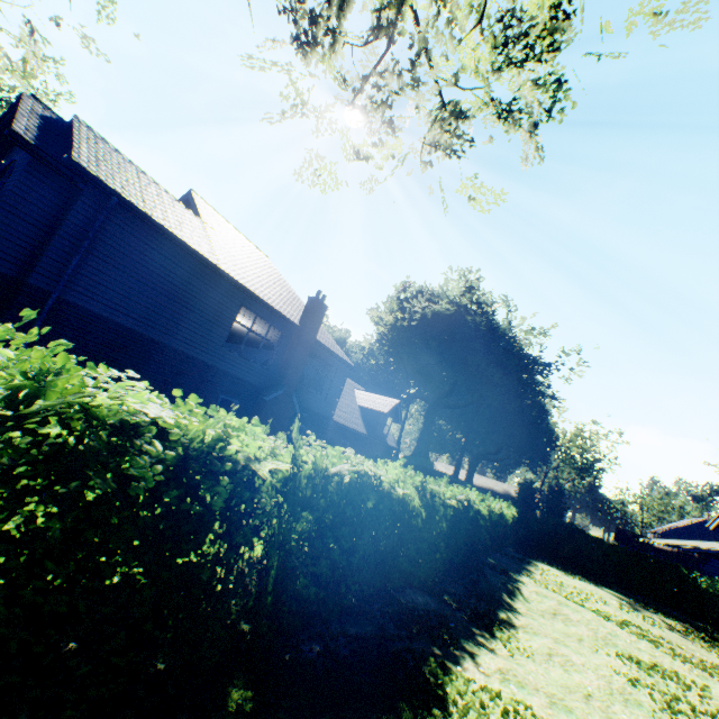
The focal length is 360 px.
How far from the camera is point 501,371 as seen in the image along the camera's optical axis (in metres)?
44.0

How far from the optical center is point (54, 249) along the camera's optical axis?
9781 mm

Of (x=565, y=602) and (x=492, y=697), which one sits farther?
(x=565, y=602)

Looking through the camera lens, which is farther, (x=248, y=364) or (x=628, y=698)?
(x=248, y=364)

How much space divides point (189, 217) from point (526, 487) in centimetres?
3500

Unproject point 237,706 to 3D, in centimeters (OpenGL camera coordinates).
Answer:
(-111, -315, -327)

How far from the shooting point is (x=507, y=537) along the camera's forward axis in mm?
20969

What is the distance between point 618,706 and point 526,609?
4328 mm

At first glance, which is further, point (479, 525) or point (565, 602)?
point (479, 525)

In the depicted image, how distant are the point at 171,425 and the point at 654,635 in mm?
18080

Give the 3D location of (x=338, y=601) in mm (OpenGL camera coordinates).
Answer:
(-316, -3685, -5473)

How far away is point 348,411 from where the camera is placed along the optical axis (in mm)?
25031

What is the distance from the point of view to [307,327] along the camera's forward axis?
699 inches

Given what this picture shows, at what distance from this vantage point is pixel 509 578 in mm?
12883

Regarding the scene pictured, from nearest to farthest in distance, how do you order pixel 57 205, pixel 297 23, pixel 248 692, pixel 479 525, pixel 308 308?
pixel 248 692 → pixel 297 23 → pixel 57 205 → pixel 479 525 → pixel 308 308

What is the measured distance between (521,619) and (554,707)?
449cm

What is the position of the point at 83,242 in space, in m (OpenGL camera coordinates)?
(-7.84, 3.34, -10.22)

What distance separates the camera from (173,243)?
486 inches

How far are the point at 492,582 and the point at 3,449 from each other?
13.1 meters

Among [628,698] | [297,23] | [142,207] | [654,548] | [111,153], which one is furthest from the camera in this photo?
[654,548]

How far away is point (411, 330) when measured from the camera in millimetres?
55750

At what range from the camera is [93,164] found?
10406 mm

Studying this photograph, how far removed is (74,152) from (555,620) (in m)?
19.1
